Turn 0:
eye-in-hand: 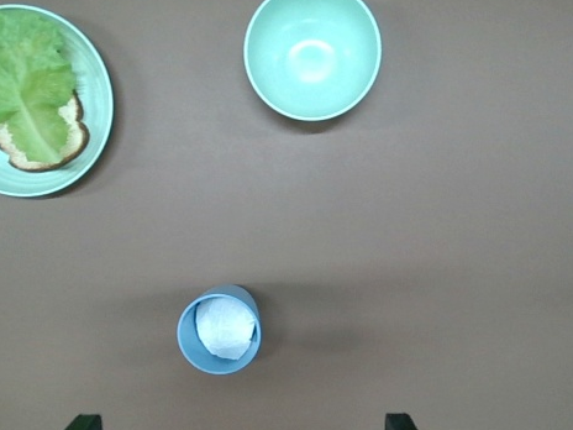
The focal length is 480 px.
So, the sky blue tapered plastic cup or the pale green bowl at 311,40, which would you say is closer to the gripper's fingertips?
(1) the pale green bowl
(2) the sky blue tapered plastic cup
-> 2
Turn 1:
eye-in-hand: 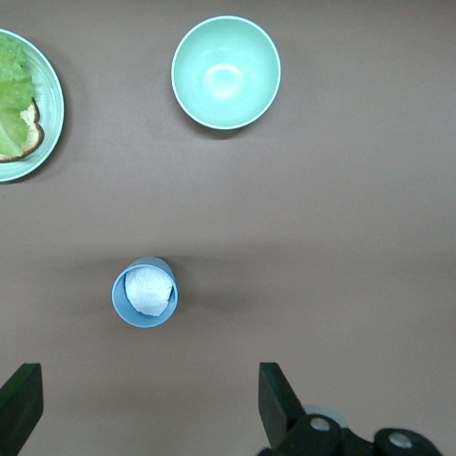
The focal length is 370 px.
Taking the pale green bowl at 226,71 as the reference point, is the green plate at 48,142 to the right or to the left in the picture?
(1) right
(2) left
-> 2
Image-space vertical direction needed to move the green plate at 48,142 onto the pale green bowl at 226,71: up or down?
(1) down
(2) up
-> 2
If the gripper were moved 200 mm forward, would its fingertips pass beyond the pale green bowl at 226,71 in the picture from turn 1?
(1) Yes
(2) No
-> 2
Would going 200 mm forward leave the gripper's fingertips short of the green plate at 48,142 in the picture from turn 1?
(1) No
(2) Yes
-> 2
